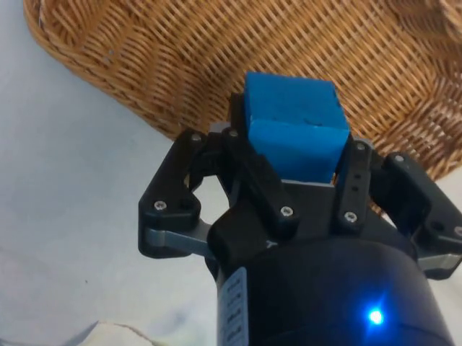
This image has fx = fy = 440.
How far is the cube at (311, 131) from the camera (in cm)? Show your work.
Real size ≈ 4.2 cm
Edges: (247, 124), (348, 135)
Apparent size = √((348 − 247)² + (135 − 124)²) = 102 px
Depth = focal length × real size ÷ apparent size = 440 × 4.2 ÷ 102 = 18.1 cm
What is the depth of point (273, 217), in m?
0.14
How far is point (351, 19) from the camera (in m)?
0.30
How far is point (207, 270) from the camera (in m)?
0.51
